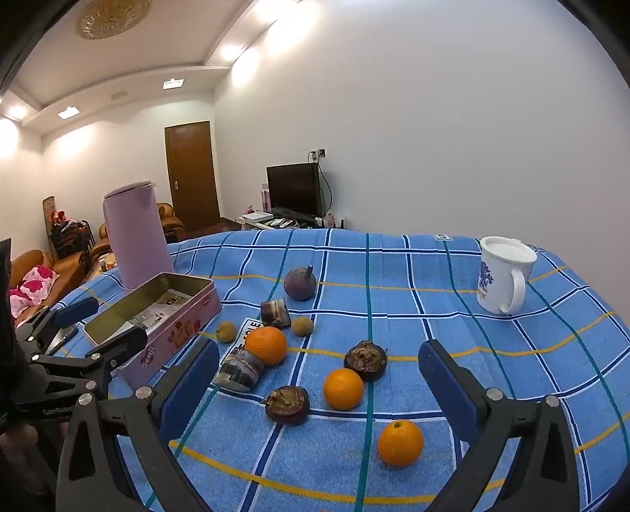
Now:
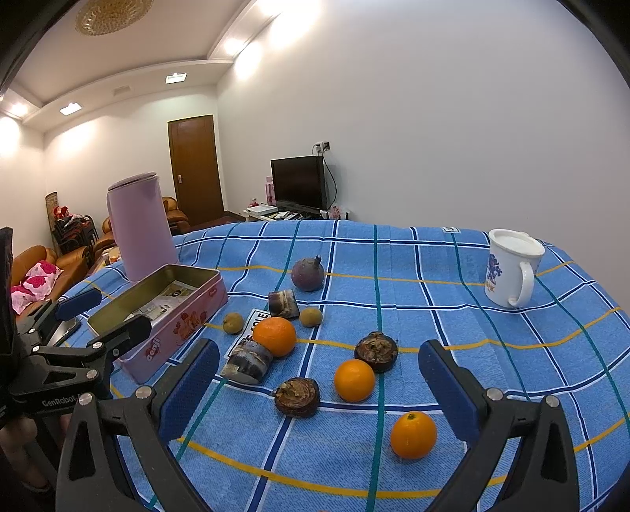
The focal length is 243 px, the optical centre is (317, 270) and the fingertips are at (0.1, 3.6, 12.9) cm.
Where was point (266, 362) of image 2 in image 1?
[257, 370]
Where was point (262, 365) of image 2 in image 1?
[253, 373]
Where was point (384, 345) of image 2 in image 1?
[373, 354]
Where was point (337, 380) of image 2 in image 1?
[326, 389]
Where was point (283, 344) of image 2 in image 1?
[274, 353]
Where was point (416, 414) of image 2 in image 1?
[403, 422]
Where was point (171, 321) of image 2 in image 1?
[165, 330]
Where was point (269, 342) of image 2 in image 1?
[261, 350]
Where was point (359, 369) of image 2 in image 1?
[348, 377]
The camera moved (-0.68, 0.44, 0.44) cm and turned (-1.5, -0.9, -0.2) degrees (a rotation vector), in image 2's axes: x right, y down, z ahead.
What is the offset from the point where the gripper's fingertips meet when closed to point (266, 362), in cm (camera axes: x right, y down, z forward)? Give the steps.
Match in image 1: (257, 370)
Lens distortion: small
Corrected for the turn = (257, 370) rotated by (1.5, 0.9, 0.2) degrees = (261, 362)
Parallax in x = 261 - 266 = -5 px, too small to triangulate
Depth ≈ 21.4 cm
Right of the camera ≈ -4.8 cm
Down from the camera ≈ 8.6 cm
From the fingertips = (right, down, depth) - fingertips = (-4.8, 8.6, 21.4) - (0.1, 3.6, 12.9) = (-4.9, 5.0, 8.5) cm
Would closing now pinch that exact spot? no
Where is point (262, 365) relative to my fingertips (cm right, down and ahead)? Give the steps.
Match in image 1: (253, 373)
Lens distortion: small
Corrected for the turn = (253, 373) rotated by (1.5, 0.9, 0.2) degrees = (257, 365)
Parallax in x = 257 - 262 = -5 px, too small to triangulate
Depth ≈ 20.9 cm
Right of the camera ≈ -5.1 cm
Down from the camera ≈ 8.8 cm
From the fingertips = (right, down, depth) - fingertips = (-5.1, 8.8, 20.9) - (0.1, 3.6, 12.9) = (-5.2, 5.2, 8.0) cm
Would closing now pinch that exact spot? no
